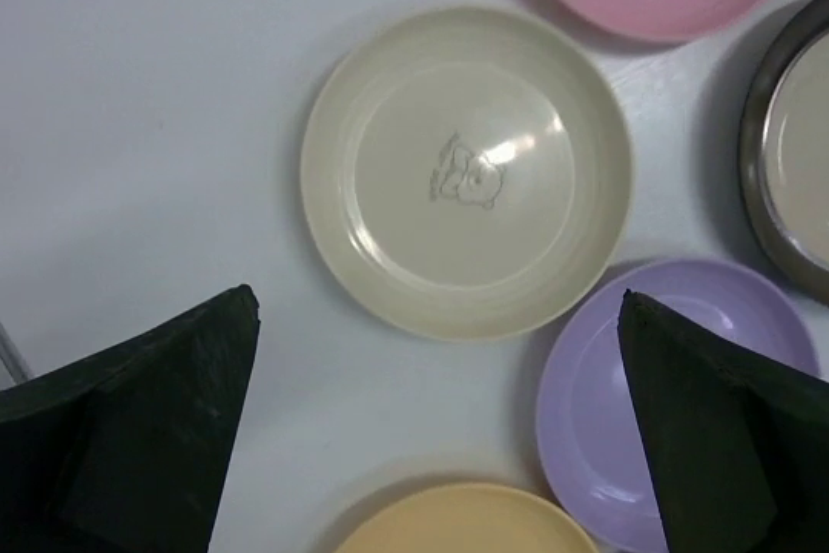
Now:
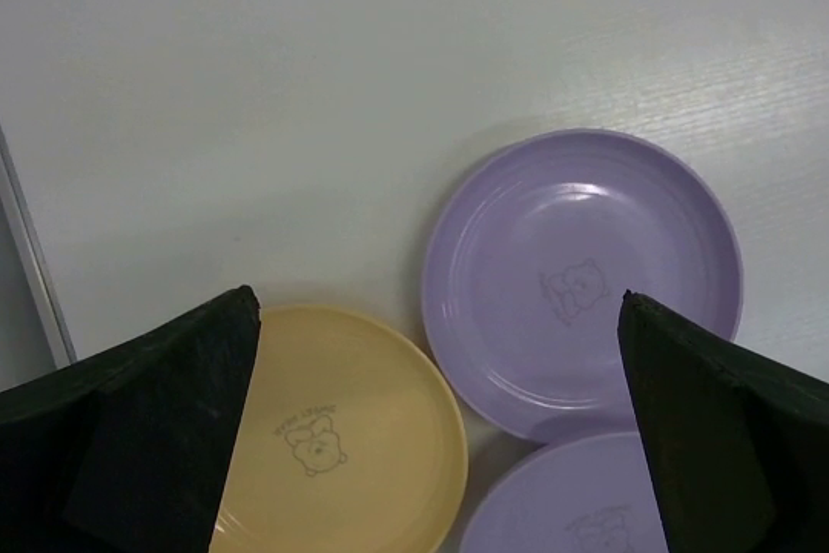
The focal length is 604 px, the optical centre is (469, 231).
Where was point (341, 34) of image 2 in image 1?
[397, 223]
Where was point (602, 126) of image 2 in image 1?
[659, 257]
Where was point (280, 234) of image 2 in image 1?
[372, 430]
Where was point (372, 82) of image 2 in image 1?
[437, 263]
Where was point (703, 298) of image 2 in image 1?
hidden
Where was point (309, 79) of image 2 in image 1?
[373, 273]
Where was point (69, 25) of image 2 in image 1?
[105, 270]
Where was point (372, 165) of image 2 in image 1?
[451, 342]
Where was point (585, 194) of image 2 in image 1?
hidden
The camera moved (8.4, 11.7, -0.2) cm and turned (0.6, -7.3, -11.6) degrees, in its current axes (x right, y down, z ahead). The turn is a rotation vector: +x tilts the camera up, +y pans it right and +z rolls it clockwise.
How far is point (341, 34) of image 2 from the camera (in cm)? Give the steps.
Same point in image 1: (397, 223)
Lens distortion: small
With the camera's turn undone = (397, 223) rotated by (-0.6, 7.3, 11.6) degrees = (476, 223)
Disparity in y = 223 − 34 = 189 px
Pixels from centre = 223 − 231 = -8 px
Depth = (focal length × move down − pixels from centre × move ahead) ÷ disparity = (604 × 11.7 − (-8) × (-0.2)) ÷ 189 = (7066.8 − 1.6) ÷ 189 = 7065.2 ÷ 189 = 37.4 cm
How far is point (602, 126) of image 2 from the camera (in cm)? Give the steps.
Same point in image 1: (659, 257)
Lens distortion: small
With the camera's turn undone = (659, 257) rotated by (-0.6, 7.3, 11.6) degrees = (737, 312)
Disparity in y = 312 − 126 = 186 px
Pixels from centre = 312 − 231 = 81 px
Depth = (focal length × move down − pixels from centre × move ahead) ÷ disparity = (604 × 11.7 − 81 × (-0.2)) ÷ 186 = (7066.8 − (-16.2)) ÷ 186 = 7083 ÷ 186 = 38.1 cm
